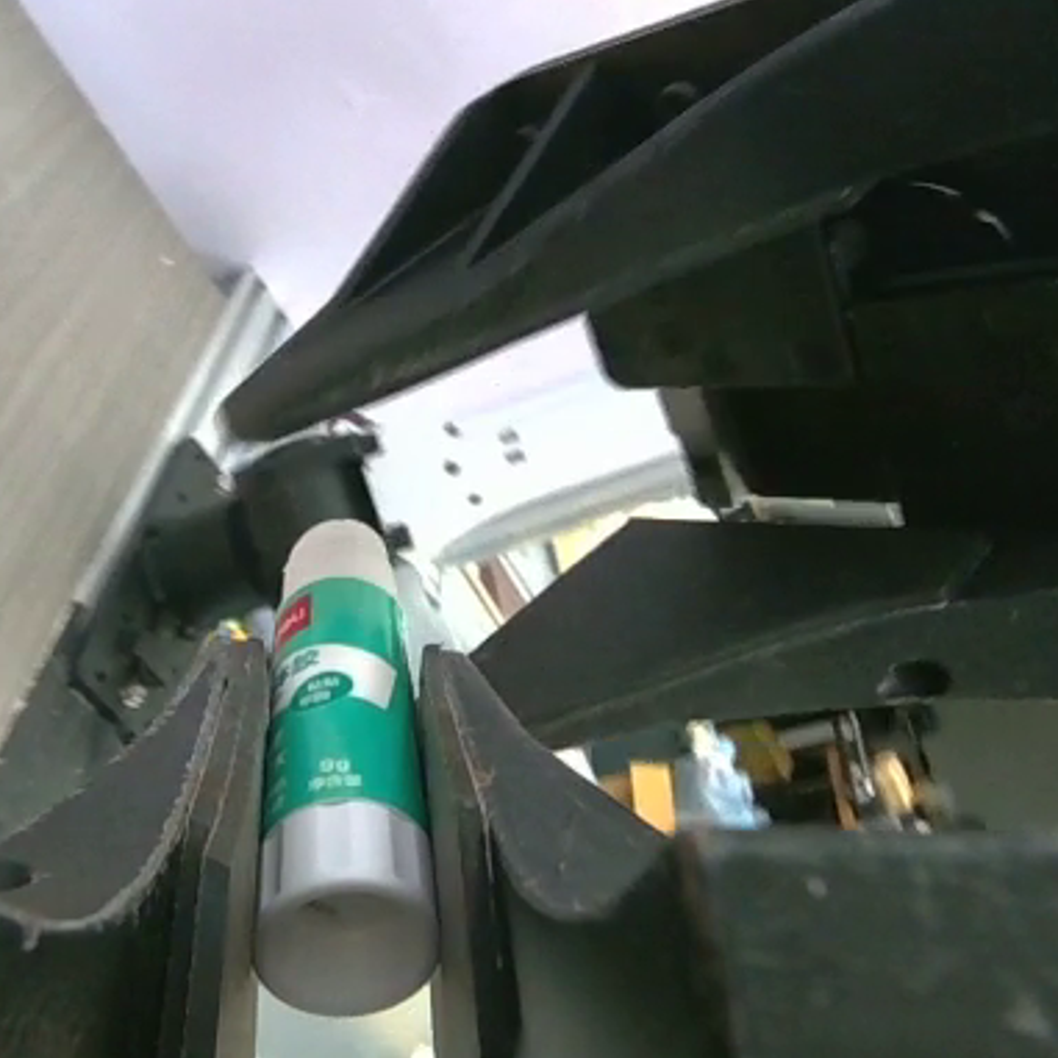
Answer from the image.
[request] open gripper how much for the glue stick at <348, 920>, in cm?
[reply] 1.7 cm
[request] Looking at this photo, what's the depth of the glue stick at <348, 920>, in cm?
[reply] 10.2 cm
